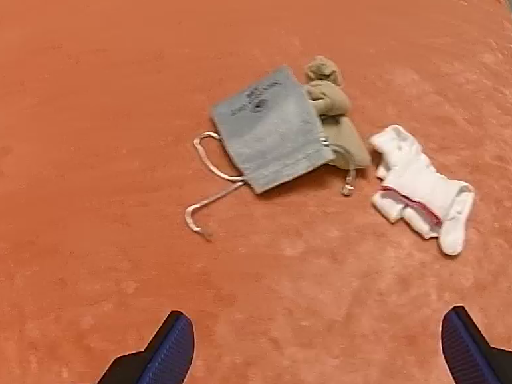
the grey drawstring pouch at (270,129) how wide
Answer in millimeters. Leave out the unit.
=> 77
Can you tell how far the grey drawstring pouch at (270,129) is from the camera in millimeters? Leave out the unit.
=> 318
